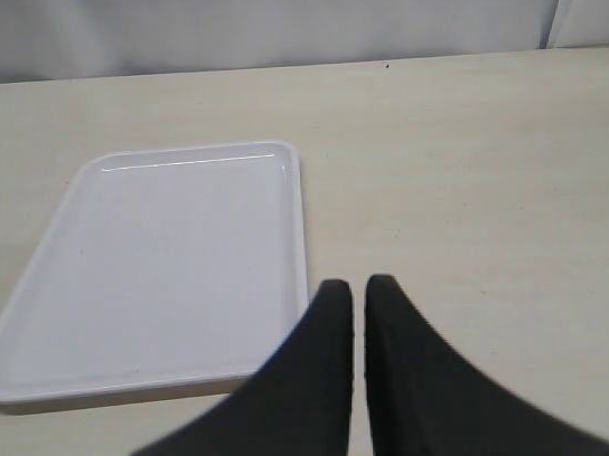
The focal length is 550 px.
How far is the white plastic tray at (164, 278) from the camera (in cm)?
37.6
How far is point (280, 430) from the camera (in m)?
0.060
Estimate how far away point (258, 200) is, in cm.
46.0
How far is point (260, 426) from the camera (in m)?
0.062
